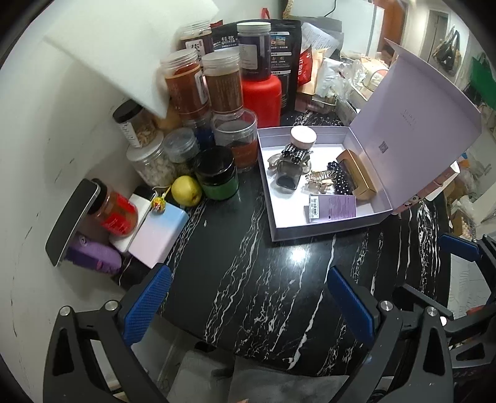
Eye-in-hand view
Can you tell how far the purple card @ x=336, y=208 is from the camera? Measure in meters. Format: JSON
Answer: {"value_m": 0.310}
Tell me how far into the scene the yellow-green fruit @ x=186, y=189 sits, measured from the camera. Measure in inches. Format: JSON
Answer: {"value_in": 12.7}
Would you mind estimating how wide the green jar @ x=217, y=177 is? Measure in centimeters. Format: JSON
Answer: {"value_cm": 7.0}
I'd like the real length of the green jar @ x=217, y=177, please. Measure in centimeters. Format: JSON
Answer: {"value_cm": 9.9}
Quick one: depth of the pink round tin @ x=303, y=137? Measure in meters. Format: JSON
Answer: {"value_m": 0.323}
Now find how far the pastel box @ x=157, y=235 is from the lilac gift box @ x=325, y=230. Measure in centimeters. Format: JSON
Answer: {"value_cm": 28.8}
